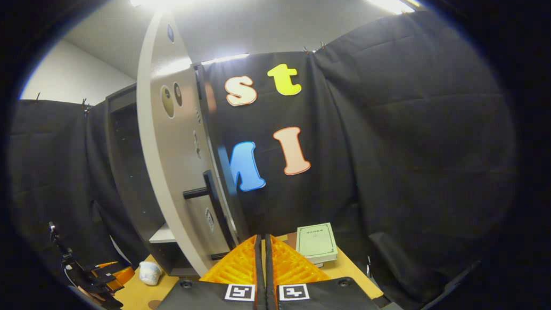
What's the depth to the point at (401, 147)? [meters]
approx. 0.658m
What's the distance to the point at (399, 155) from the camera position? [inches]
approx. 26.5in
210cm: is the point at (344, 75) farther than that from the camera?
nope
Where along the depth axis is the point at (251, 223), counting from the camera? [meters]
approx. 0.868m
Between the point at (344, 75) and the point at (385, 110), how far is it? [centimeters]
approx. 36.0cm
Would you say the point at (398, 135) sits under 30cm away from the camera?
nope
